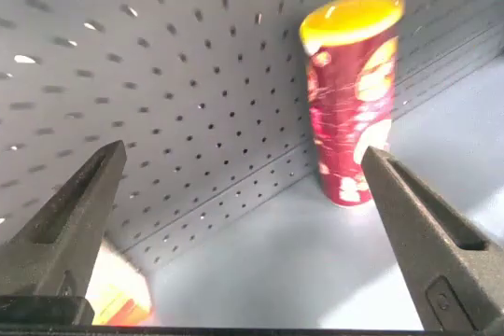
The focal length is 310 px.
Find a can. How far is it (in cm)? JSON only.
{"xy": [348, 37], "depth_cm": 22.5}
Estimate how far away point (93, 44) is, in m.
0.212
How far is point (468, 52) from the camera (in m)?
0.437
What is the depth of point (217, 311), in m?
0.310
